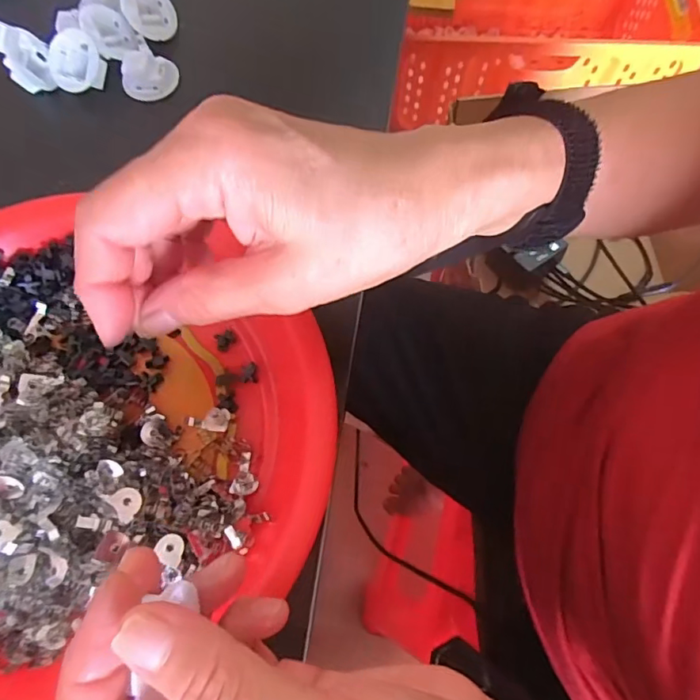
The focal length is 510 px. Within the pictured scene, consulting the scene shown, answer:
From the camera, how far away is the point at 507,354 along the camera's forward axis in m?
0.46

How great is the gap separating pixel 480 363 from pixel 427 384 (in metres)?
0.05

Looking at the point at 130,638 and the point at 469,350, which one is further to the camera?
the point at 469,350

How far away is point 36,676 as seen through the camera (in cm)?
20.1

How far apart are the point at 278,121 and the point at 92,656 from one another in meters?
0.16

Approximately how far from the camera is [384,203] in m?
0.16

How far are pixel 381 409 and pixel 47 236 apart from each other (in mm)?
292

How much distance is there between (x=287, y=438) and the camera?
0.769ft

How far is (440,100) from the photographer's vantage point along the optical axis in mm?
1053

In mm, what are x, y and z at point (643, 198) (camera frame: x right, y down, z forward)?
(138, -72, 243)

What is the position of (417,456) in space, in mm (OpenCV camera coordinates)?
(60, 95, 459)

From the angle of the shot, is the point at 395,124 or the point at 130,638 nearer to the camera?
the point at 130,638

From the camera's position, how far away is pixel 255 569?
20.7 centimetres

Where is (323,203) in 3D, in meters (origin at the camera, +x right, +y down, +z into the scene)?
(-0.008, -0.044, 0.155)

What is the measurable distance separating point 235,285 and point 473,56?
97.4cm

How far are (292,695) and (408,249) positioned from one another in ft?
0.43

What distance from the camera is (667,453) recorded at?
243mm

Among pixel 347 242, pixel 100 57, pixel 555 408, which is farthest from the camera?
pixel 555 408

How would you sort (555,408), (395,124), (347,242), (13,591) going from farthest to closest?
(395,124)
(555,408)
(13,591)
(347,242)

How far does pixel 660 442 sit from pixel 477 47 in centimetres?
91.3

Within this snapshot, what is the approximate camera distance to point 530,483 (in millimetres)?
349

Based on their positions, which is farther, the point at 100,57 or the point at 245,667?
the point at 100,57

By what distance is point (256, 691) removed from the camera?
0.12 m
